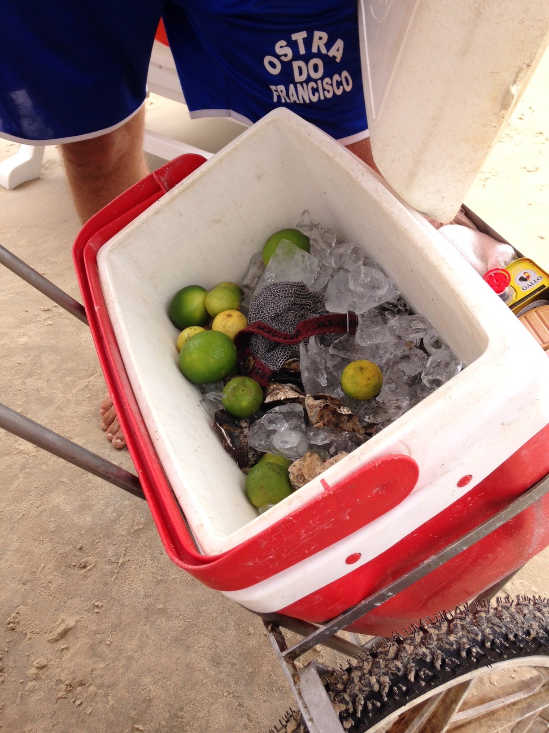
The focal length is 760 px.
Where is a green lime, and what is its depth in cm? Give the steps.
Position in the image: (208, 357)
Edges: (180, 368), (234, 346)
Size in the image = sqrt((234 - 180)**2 + (368 - 346)**2) = 58 px
Real size ~ 5.7 cm
Distance from the camera = focal length * real size / size in the image = 760 * 5.7 / 58 = 74.7 cm
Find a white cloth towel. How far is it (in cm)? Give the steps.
Position in the image: (478, 248)
Edges: (439, 228), (509, 262)
Size in the image = sqrt((509 - 439)**2 + (262 - 228)**2) = 78 px
Real size ~ 9.3 cm
Distance from the camera = focal length * real size / size in the image = 760 * 9.3 / 78 = 90.6 cm
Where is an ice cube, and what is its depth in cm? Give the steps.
Position in the image: (289, 266)
Edges: (261, 275), (317, 259)
Size in the image = sqrt((317 - 261)**2 + (275 - 259)**2) = 58 px
Real size ~ 6.0 cm
Distance from the camera = focal length * real size / size in the image = 760 * 6.0 / 58 = 78.6 cm
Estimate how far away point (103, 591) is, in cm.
95.0
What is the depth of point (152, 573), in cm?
95.9
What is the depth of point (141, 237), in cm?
76.9
